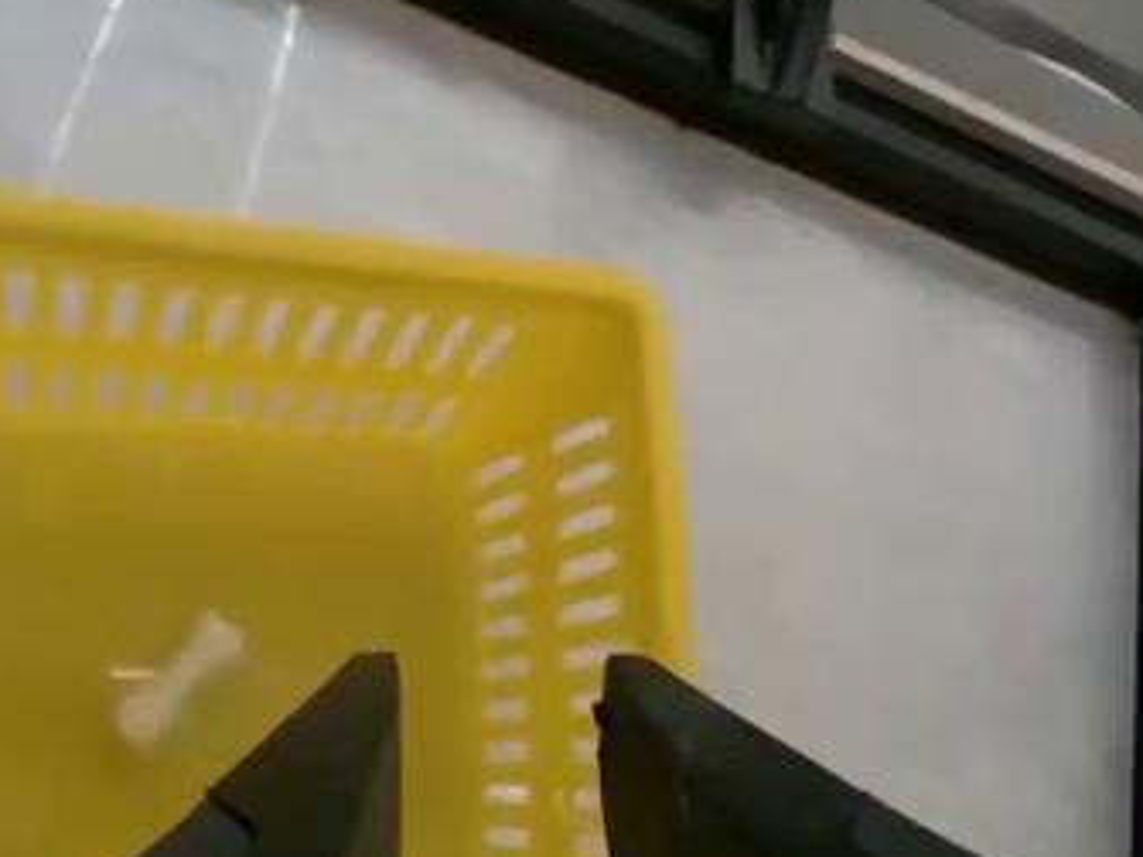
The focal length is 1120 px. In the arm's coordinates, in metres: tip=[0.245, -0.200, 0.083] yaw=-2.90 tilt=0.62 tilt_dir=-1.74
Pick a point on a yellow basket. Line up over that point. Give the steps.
Yellow basket: pixel (18, 606)
Spot straight below the gripper: (336, 734)
Error right in the image: about -0.054 m
Error up in the image: about 0.020 m
Image right, in the arm's axes = (cos(yaw), sin(yaw)) = (cos(-2.90), sin(-2.90)) = (-0.971, -0.239)
Image up, in the arm's axes = (-sin(yaw), cos(yaw)) = (0.239, -0.971)
Move = error right * image right + error up * image up = -0.054 * (-0.971, -0.239) + 0.020 * (0.239, -0.971) = (0.057, -0.007) m
New position = tip + move = (0.245, -0.200) + (0.057, -0.007) = (0.302, -0.207) m
Length of the move = sqrt(0.057^2 + (-0.007)^2) = 0.057 m
Lined up already (within 0.02 m)? 0.057 >= 0.02, so no
